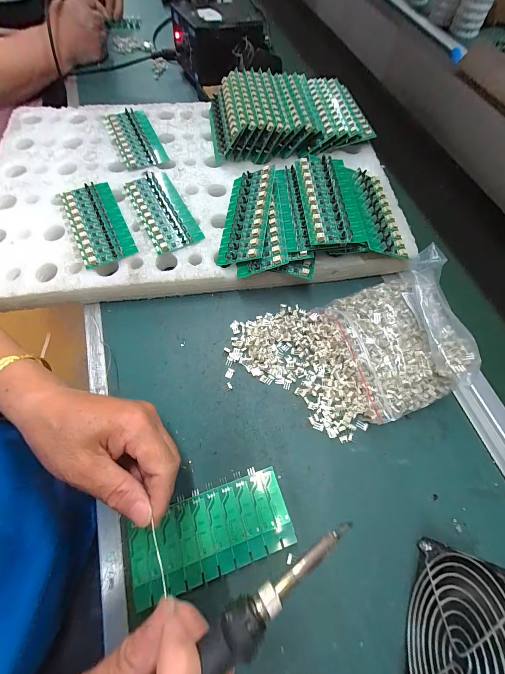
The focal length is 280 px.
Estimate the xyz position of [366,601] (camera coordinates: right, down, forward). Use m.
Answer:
(0.096, 0.222, 0.232)

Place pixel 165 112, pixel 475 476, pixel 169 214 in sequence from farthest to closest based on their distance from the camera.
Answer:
pixel 165 112 > pixel 169 214 > pixel 475 476

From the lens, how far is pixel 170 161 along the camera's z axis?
414mm

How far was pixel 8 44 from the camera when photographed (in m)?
0.510

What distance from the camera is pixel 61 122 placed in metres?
0.443

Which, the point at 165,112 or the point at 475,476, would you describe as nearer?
the point at 475,476

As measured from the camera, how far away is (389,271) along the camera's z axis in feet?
1.185

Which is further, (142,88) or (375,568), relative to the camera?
(142,88)

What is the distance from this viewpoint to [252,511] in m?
0.253

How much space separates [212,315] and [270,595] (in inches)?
10.45

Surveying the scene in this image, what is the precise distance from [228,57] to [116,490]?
0.687 metres

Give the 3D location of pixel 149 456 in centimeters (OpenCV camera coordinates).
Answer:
(-7.1, 8.3, 19.1)

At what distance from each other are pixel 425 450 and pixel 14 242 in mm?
536

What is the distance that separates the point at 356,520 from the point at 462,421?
154 mm

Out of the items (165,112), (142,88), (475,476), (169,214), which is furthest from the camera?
(142,88)

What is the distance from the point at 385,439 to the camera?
28.7 centimetres

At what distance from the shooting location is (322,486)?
268 millimetres

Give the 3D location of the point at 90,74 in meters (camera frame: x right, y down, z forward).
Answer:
(-0.328, -0.529, 0.555)

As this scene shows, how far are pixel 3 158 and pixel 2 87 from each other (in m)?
0.246

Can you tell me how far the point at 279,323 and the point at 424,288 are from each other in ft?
0.516

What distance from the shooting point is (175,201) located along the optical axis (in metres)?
0.375

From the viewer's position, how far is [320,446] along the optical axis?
0.282 metres

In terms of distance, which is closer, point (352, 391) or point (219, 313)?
point (352, 391)
